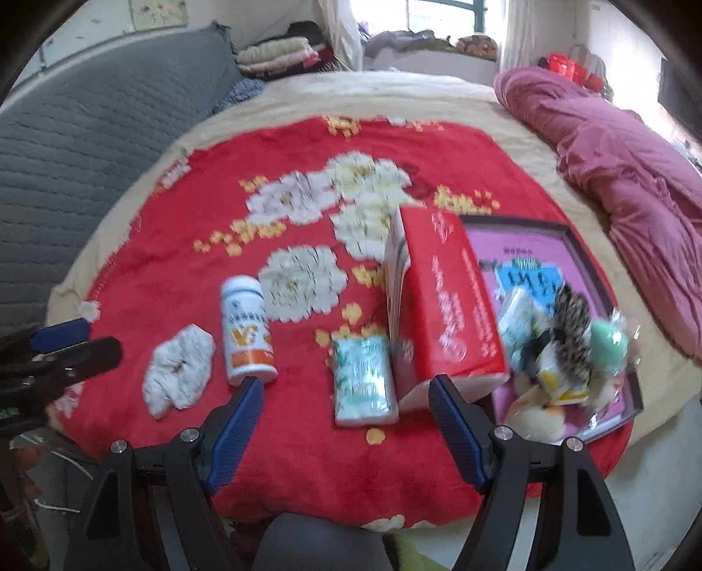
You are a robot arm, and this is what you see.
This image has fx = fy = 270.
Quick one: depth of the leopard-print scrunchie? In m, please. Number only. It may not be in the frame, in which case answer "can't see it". 0.158
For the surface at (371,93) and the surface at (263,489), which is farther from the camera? surface at (371,93)
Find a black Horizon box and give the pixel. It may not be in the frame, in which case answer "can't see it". can't see it
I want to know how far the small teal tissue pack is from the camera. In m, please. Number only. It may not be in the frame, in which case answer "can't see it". 0.215
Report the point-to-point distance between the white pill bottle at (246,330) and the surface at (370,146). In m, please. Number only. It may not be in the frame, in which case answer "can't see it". 0.462
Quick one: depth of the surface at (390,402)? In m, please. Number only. 0.206
